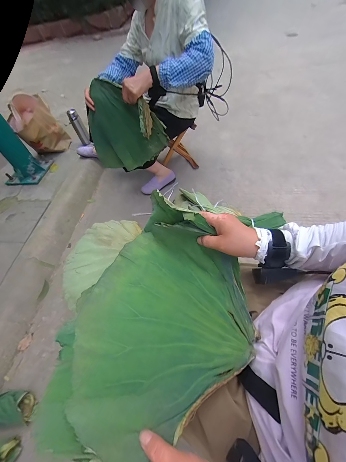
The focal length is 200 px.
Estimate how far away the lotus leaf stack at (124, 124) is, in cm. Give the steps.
Edges: (110, 81), (110, 168)
True size ≈ 39.9 cm
Size in pixels = 168 − 81 = 87 px
Distance from the camera = focal length × true size ÷ size in pixels = 200 × 39.9 ÷ 87 = 91.7 cm
